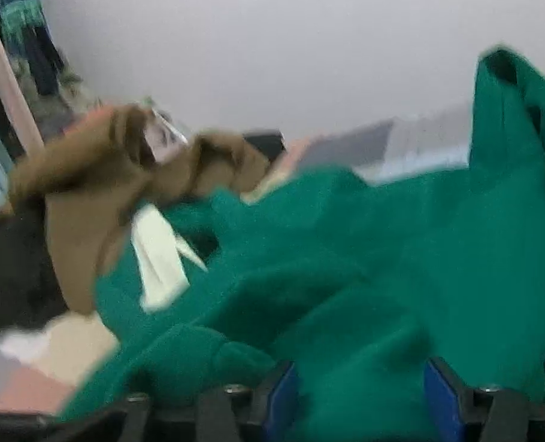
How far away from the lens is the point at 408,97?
1627 millimetres

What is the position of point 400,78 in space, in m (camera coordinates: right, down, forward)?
(0.474, -0.564, 1.604)

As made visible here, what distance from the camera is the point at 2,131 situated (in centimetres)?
160.1

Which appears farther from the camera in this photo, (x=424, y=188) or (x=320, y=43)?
(x=320, y=43)

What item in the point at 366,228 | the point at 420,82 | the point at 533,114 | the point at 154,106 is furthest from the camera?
the point at 154,106

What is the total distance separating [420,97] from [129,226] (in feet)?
4.38

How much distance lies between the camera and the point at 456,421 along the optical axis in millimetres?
85

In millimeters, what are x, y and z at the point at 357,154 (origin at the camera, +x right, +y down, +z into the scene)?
(129, -105, 674)

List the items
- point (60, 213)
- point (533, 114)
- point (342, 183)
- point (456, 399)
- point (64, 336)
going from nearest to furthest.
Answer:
point (456, 399) → point (533, 114) → point (342, 183) → point (64, 336) → point (60, 213)

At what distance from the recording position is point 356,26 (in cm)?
158.2

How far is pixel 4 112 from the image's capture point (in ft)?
5.24

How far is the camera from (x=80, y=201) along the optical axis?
658 millimetres

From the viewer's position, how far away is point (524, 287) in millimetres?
196

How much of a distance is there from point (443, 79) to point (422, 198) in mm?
1386

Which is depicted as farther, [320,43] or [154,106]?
[154,106]

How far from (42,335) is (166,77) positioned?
169.9 centimetres

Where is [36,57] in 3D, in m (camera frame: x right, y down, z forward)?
(-1.109, -0.763, 1.738)

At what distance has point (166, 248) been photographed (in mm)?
463

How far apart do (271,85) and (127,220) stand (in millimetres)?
1367

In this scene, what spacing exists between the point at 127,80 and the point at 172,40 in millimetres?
370

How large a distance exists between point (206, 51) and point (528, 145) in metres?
1.84

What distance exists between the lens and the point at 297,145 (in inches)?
32.37

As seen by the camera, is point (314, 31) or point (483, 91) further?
point (314, 31)
